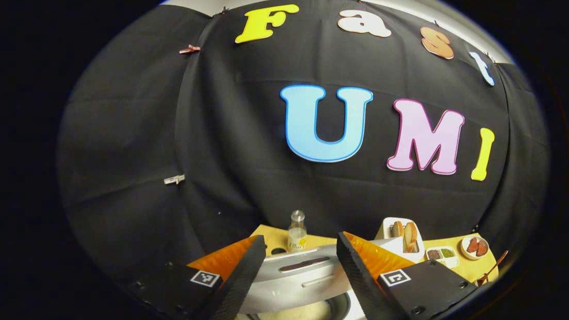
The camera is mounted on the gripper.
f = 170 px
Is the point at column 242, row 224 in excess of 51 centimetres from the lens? Yes.
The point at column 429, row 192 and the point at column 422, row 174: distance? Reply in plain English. Straight-line distance, the point at column 429, row 192 to the point at column 422, row 174: 10.9 centimetres.
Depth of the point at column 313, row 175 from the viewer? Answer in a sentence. The camera is separated from the point at column 313, row 175 by 59.8 centimetres.
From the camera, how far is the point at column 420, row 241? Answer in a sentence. The z-distance from the camera to the point at column 420, row 241 is 28.4 centimetres.
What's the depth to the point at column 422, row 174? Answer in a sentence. The depth of the point at column 422, row 174 is 47.4 centimetres.
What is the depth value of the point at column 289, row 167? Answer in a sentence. The point at column 289, row 167 sits 61.7 centimetres from the camera.
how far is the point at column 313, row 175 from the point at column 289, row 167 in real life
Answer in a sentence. The actual distance between the point at column 289, row 167 and the point at column 313, row 175 is close to 9.8 centimetres.
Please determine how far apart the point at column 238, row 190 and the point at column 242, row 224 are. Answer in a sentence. In the real scene, the point at column 238, row 190 and the point at column 242, row 224 are separated by 21.8 centimetres, point to point.
